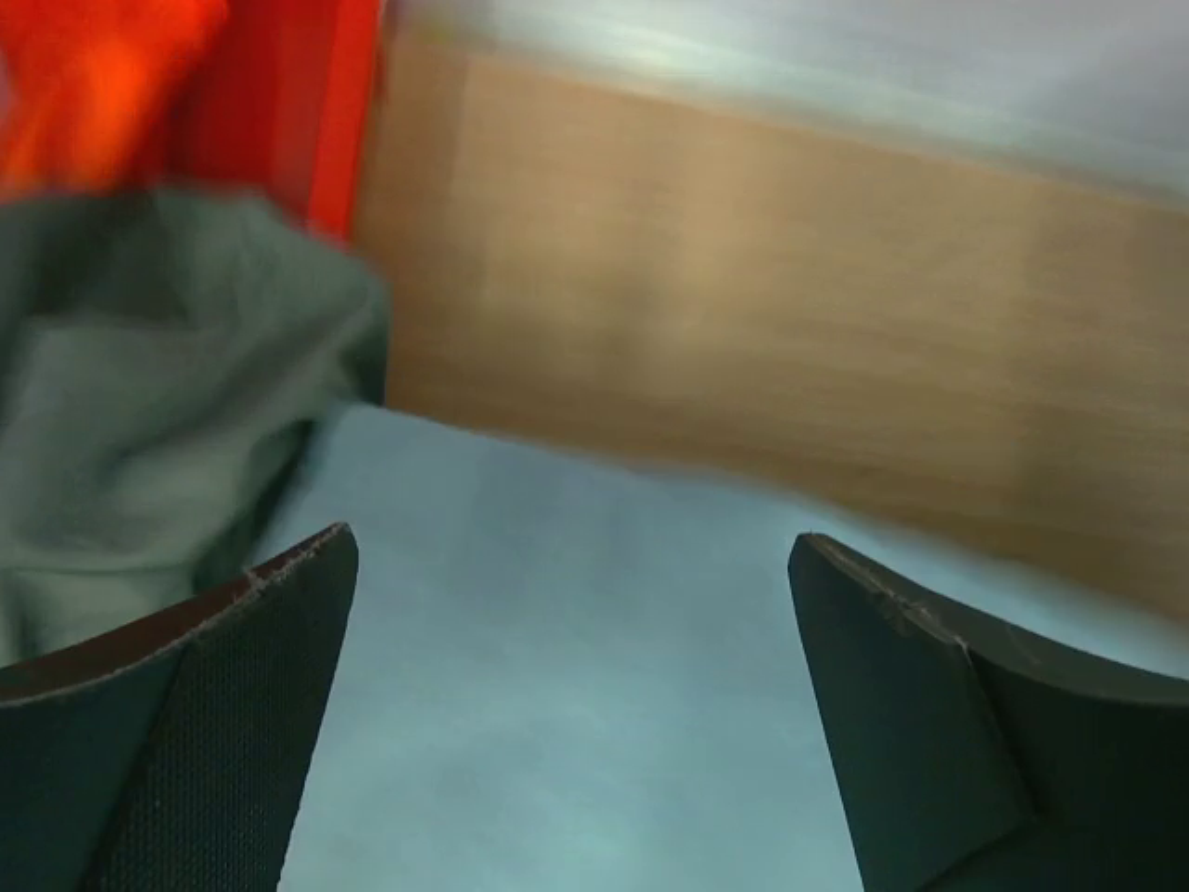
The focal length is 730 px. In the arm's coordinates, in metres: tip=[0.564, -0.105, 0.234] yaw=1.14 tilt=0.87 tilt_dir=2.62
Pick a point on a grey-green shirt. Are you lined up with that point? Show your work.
Grey-green shirt: pixel (130, 428)
Spot straight below the gripper: (537, 481)
Error right in the image ≈ -0.123 m
Error up in the image ≈ 0.024 m
Image right, in the arm's axes = (cos(yaw), sin(yaw)) = (cos(1.14), sin(1.14)) = (0.418, 0.909)
Image up, in the arm's axes = (-sin(yaw), cos(yaw)) = (-0.909, 0.418)
Move = error right × image right + error up × image up = -0.123 × (0.418, 0.909) + 0.024 × (-0.909, 0.418) = (-0.073, -0.102) m
Target = tip + move = (0.564, -0.105) + (-0.073, -0.102) = (0.491, -0.207) m
Length of the move = √((-0.073)² + (-0.102)²) = 0.125 m
Lined up (within 0.02 m)? 0.125 ≥ 0.02, so no
